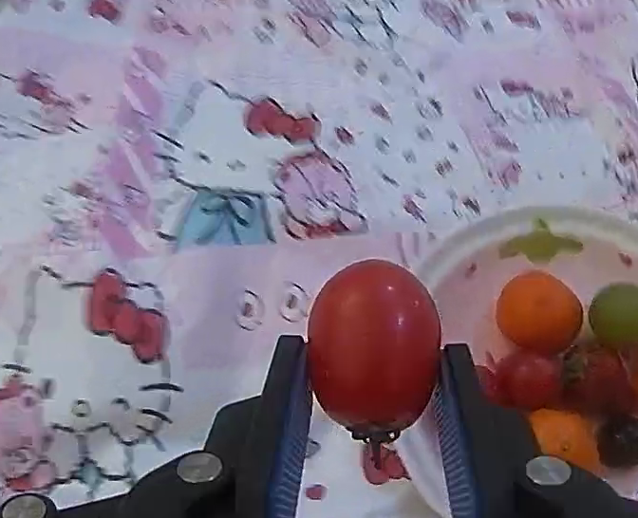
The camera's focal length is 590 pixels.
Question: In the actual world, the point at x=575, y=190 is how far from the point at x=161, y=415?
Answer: ~258 mm

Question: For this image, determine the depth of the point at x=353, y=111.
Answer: About 357 mm.

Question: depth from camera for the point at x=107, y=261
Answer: 273 mm or so.

